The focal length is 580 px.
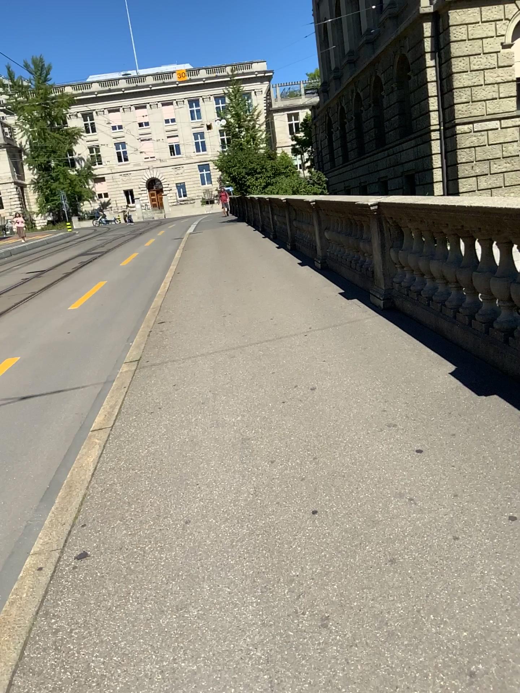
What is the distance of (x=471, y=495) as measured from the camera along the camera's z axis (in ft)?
7.96

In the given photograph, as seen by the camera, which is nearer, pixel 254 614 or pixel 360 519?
pixel 254 614

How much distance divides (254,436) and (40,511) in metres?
1.25

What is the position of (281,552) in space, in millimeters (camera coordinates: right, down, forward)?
(81, 821, 2281)

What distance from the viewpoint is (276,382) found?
4230mm

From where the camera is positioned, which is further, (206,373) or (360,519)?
(206,373)

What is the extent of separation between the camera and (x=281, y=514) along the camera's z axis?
8.33 feet

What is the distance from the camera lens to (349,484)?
2678 millimetres

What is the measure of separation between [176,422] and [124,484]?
776 millimetres

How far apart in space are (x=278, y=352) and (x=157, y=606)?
3.00 meters

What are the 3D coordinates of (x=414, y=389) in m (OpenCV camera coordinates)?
(0.97, 0.29, 3.65)

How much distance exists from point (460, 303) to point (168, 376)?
7.69 feet

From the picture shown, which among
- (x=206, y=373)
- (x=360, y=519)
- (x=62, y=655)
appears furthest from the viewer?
(x=206, y=373)

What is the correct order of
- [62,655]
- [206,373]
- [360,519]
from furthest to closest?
[206,373]
[360,519]
[62,655]

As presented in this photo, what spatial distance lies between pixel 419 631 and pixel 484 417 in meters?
1.59

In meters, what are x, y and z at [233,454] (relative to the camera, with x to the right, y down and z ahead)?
(-0.16, 0.61, 3.19)

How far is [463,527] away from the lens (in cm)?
223

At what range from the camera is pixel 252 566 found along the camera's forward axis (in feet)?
7.31

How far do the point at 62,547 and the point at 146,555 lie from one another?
451 mm

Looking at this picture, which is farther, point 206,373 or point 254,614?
point 206,373

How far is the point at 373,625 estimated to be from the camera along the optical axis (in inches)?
72.2

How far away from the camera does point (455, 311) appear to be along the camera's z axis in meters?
4.30

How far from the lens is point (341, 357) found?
4.53 metres
